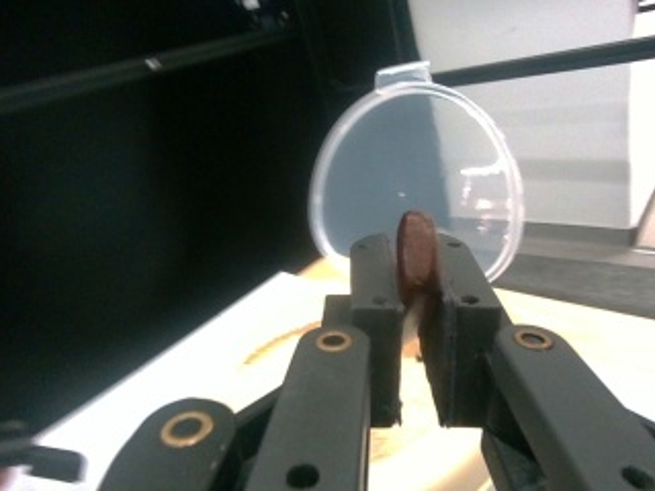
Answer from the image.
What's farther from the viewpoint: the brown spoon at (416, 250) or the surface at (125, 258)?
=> That would be the surface at (125, 258).
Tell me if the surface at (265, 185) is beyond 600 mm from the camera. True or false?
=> true
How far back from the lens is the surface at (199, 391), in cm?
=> It's about 52.0 cm away.
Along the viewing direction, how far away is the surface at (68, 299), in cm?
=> The camera is 111.2 cm from the surface at (68, 299).
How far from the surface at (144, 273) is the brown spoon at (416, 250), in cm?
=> 123.1 cm or so.
